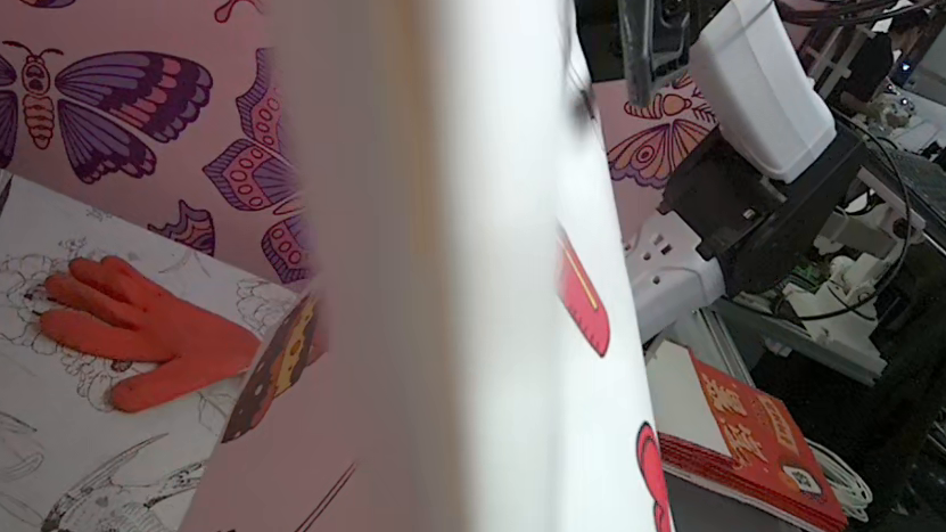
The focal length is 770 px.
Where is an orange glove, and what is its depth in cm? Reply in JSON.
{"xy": [118, 319], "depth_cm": 61.6}
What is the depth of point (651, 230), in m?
0.552
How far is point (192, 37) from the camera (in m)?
0.709
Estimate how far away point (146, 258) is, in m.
0.700
